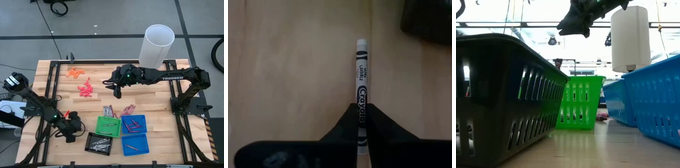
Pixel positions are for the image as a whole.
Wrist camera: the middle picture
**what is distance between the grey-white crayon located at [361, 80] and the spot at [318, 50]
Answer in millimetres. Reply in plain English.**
Straight-line distance, the grey-white crayon located at [361, 80] to the spot at [318, 50]: 46 millimetres.

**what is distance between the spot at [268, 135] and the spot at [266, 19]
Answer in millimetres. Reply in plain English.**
Straight-line distance, the spot at [268, 135] to the spot at [266, 19]: 93 millimetres.

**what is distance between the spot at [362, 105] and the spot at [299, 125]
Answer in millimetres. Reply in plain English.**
Straight-line distance, the spot at [362, 105] to the spot at [299, 125]: 51 millimetres.

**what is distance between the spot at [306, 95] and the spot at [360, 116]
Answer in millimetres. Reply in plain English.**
Straight-line distance, the spot at [306, 95] to the spot at [360, 116]: 48 millimetres.

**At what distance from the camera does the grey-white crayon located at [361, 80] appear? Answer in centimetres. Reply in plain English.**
Along the camera's viewing axis, the grey-white crayon located at [361, 80] is 10.7 centimetres out.

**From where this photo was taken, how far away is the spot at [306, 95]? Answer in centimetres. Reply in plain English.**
The camera is separated from the spot at [306, 95] by 12.0 centimetres.

